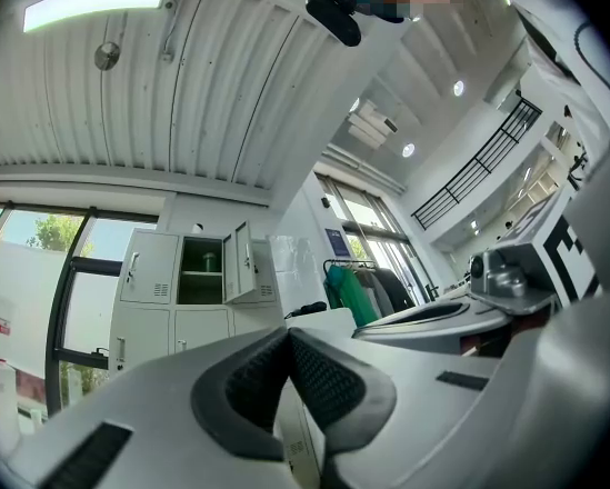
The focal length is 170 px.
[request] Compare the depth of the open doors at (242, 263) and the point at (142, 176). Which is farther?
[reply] the point at (142, 176)
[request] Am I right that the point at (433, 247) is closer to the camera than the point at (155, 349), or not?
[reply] no
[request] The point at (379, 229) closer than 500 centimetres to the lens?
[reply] yes
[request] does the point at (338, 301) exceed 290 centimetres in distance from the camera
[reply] no
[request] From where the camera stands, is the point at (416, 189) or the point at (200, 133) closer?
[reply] the point at (200, 133)
